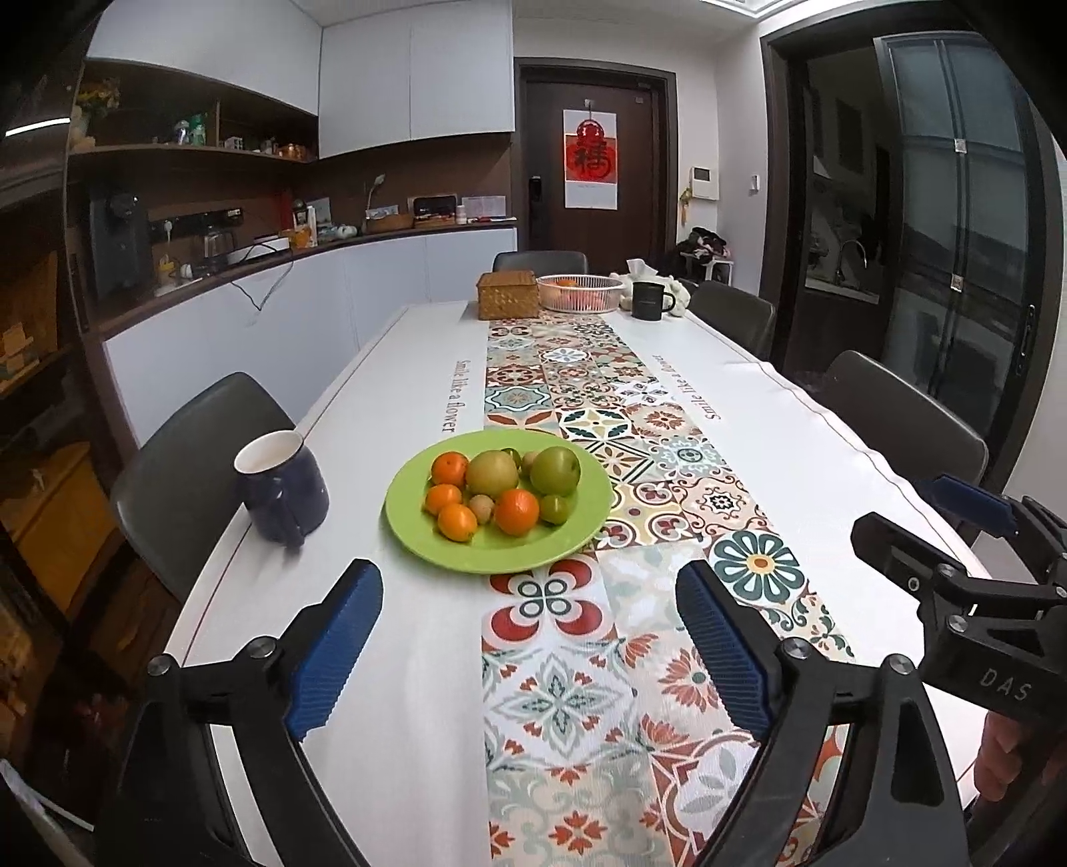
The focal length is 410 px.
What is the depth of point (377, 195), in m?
1.864
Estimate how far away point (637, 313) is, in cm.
102.3
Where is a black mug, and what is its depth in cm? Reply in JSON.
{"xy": [283, 489], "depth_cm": 32.3}
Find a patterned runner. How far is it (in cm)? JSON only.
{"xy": [617, 757], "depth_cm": 19.5}
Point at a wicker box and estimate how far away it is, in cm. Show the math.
Location: (505, 293)
Edge pixels: (477, 296), (537, 294)
Apparent size = √((537 − 477)² + (296 − 294)²) = 60 px
Physical size ≈ 15.3 cm
Distance from the camera = focal length × physical size / apparent size = 410 × 15.3 / 60 = 104.5 cm
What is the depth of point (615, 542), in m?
0.356
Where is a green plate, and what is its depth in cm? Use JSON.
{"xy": [494, 552], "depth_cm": 33.3}
